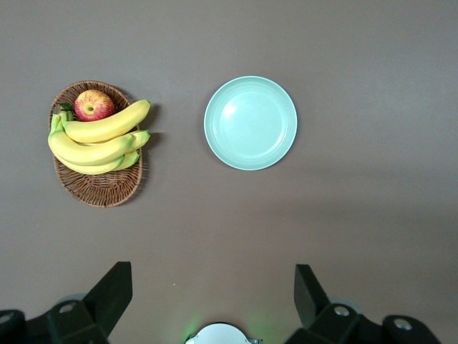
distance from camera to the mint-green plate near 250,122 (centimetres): 61.1
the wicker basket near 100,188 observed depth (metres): 0.654
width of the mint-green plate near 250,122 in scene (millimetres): 199
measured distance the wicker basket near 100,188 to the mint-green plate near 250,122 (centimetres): 38.4
